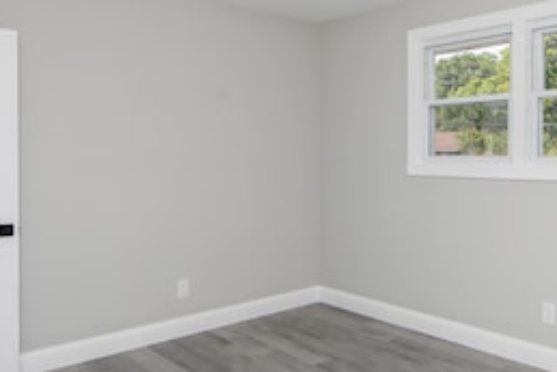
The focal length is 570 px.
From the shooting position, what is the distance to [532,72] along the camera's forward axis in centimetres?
345

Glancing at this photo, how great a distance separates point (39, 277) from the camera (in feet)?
12.8

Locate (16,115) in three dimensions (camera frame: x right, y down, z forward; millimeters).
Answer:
(-1480, -422, 3618)

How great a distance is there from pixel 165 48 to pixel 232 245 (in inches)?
62.7

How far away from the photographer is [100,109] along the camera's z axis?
4.06 meters

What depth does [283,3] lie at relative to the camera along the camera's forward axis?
14.6 feet

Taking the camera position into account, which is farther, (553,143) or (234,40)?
(234,40)

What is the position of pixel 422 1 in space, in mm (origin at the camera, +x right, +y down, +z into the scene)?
(1105, -1397, 4114)

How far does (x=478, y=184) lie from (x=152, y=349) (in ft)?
8.28

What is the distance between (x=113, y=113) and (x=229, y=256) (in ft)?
4.63

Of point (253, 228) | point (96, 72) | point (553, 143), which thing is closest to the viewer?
point (553, 143)

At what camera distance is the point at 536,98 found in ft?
11.3

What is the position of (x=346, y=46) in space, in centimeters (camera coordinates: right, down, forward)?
(62, -121, 483)

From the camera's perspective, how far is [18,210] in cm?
369

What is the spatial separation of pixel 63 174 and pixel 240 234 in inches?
55.6

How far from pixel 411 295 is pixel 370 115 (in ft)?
4.85

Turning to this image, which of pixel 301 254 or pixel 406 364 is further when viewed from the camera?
pixel 301 254

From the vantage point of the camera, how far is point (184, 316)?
4452 mm

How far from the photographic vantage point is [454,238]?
3.96 metres

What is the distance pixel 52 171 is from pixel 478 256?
9.35 feet

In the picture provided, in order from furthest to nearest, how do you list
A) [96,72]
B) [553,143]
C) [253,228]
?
[253,228] → [96,72] → [553,143]

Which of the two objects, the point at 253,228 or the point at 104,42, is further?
the point at 253,228

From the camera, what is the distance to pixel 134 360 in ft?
13.1
